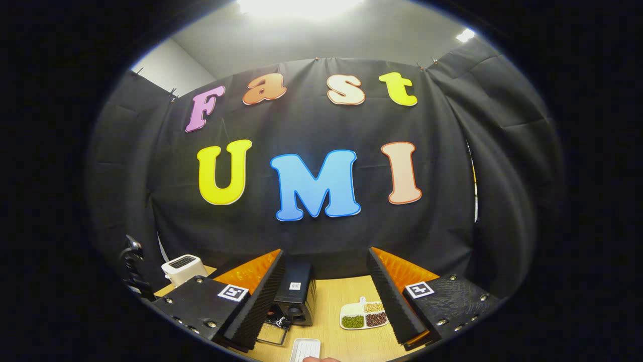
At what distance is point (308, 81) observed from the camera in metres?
0.648

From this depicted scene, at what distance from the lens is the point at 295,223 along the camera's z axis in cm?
61.6

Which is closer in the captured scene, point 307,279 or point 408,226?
point 307,279

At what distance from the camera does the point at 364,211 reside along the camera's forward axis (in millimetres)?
615

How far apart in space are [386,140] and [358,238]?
1.581 feet

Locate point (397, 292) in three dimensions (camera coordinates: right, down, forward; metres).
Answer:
(0.043, 0.070, 0.065)

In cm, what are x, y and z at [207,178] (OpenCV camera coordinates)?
(-54.6, -3.3, 62.0)

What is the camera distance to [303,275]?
0.421 meters

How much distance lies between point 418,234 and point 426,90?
2.911 feet

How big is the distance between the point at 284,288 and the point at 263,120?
0.722m

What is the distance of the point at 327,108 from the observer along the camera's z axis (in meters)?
0.637

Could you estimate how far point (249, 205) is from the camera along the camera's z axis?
0.619 metres

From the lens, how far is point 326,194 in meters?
0.627

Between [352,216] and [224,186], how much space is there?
56.8 centimetres

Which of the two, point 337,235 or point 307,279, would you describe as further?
point 337,235

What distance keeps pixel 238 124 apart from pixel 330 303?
3.057 ft

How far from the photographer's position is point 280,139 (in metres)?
0.630

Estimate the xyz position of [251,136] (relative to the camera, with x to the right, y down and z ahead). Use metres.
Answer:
(-0.309, -0.240, 0.628)

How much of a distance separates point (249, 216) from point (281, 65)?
92.7 centimetres

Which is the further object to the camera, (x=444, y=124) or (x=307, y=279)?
(x=444, y=124)

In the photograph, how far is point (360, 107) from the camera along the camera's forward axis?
25.21 inches
